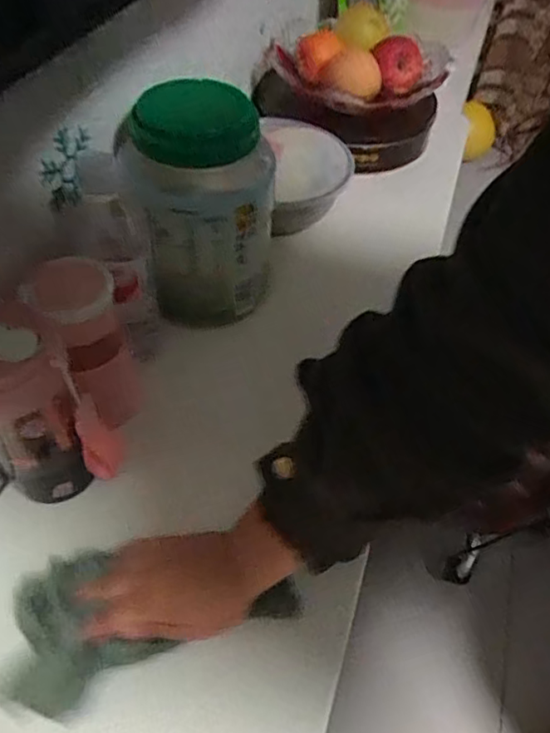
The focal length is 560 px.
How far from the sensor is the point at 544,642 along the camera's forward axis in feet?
3.074

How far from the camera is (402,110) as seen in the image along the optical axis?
32.99 inches

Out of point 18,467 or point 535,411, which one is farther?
point 18,467

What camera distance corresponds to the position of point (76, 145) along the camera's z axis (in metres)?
0.492

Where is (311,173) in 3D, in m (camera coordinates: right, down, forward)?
(0.051, -0.270, 0.780)

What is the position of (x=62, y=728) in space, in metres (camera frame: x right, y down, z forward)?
(-0.145, 0.247, 0.381)

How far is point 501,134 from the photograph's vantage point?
1899 mm

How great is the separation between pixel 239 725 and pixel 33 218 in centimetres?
43.2

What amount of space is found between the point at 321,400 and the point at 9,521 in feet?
1.101

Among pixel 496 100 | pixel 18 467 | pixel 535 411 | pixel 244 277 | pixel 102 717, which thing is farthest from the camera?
pixel 496 100

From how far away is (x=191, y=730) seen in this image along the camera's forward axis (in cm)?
39.6

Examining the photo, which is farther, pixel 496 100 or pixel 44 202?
pixel 496 100

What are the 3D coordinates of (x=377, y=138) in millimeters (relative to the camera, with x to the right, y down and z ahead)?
(158, -352, 860)

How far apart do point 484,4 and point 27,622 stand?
162.6 centimetres

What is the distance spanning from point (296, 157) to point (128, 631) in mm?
632

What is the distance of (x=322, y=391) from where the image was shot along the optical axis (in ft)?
1.102

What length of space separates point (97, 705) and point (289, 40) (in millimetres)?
1057

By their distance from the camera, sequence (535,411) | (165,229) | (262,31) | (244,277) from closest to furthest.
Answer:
(535,411), (165,229), (244,277), (262,31)

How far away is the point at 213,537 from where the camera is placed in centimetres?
44.0

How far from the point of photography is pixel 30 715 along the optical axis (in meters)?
0.386

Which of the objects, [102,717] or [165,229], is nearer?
[102,717]

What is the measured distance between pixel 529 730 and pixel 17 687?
877mm

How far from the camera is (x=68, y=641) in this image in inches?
15.94
